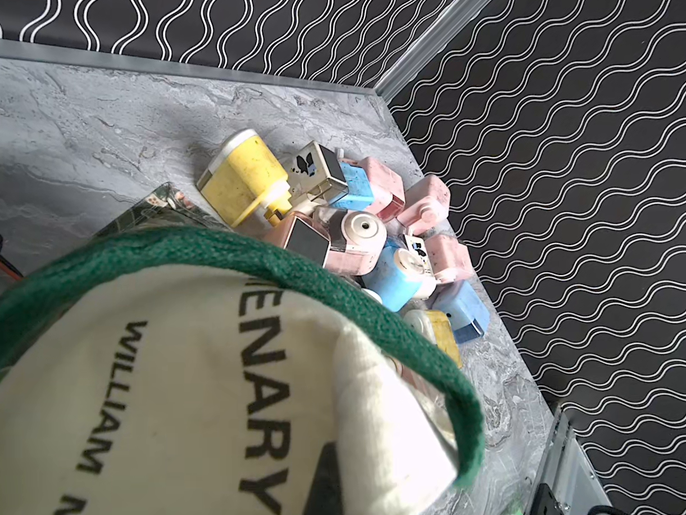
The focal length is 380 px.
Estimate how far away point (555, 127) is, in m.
0.690
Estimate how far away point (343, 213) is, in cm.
44.0
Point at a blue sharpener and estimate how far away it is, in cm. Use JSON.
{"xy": [459, 302], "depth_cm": 59.1}
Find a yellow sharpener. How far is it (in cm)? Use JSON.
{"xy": [242, 185], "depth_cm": 37.3}
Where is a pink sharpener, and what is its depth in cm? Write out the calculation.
Location: (451, 267)
Edge pixels: (442, 234), (456, 280)
Apparent size = sqrt((456 - 442)^2 + (280 - 234)^2) = 48 px
Physical size ≈ 7.6 cm
Depth = focal length * physical size / apparent size = 380 * 7.6 / 48 = 60.2 cm
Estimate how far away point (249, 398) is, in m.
0.097
